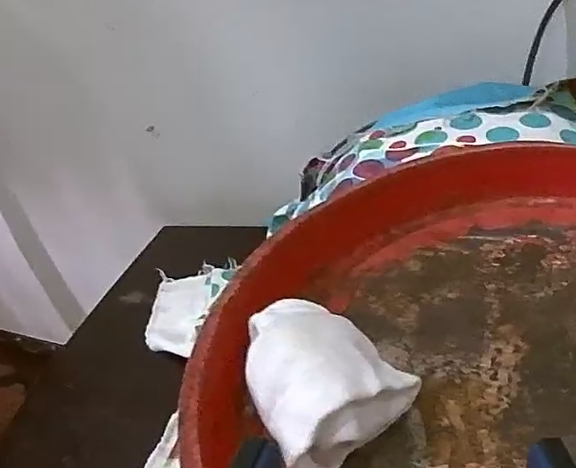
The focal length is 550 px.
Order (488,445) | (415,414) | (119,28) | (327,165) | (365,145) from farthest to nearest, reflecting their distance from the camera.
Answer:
(119,28) → (327,165) → (365,145) → (415,414) → (488,445)

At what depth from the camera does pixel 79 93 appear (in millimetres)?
703

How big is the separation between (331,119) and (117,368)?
0.341m

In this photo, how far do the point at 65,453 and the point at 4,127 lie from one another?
592 mm

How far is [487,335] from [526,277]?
4.9 cm

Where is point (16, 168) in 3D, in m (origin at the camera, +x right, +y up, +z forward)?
(-0.484, 0.126, 0.880)

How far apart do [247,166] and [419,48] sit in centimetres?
25.8

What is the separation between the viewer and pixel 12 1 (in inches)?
25.78

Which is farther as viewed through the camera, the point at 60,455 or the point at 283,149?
the point at 283,149

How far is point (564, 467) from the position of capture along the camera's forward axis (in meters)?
0.089

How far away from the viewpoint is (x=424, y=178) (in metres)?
0.339

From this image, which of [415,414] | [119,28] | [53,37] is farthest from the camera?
[53,37]

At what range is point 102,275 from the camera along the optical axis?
0.950 m

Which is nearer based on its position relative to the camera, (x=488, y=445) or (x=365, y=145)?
(x=488, y=445)

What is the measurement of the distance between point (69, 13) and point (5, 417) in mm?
1003

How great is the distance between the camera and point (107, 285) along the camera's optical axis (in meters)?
0.963

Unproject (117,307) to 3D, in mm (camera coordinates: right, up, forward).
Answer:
(-208, -83, 635)

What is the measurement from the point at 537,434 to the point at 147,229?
0.694 m

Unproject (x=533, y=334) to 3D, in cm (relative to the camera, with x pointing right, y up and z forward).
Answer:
(12.0, -4.9, 24.5)

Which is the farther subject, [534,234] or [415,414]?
[534,234]

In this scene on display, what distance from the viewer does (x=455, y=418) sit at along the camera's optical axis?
221mm

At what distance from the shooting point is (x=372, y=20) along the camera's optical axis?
1.571ft

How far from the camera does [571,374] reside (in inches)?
8.61
